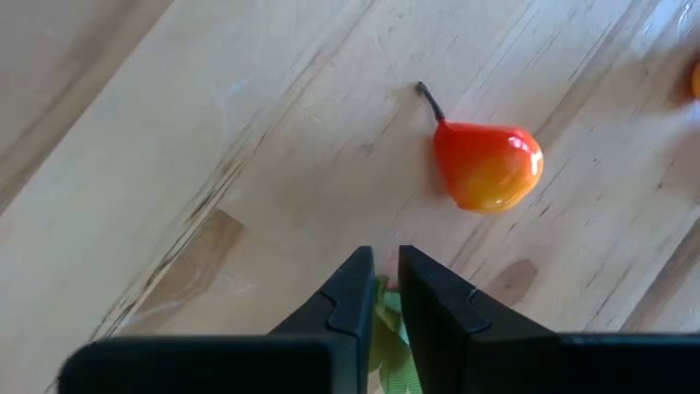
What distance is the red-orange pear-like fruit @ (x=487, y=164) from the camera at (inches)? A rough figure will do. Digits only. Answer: 4
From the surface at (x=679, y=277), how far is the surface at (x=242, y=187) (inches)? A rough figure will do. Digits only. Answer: 8
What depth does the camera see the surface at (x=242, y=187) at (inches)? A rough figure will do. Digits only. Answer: 4
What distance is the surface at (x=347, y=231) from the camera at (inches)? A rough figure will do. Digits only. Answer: 5
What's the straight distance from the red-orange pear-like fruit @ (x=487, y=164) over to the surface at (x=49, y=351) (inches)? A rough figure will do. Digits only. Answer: 6
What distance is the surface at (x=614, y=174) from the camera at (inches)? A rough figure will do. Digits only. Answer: 6
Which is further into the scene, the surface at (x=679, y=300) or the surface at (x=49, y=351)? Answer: surface at (x=679, y=300)
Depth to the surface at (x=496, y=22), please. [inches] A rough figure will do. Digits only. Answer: 5
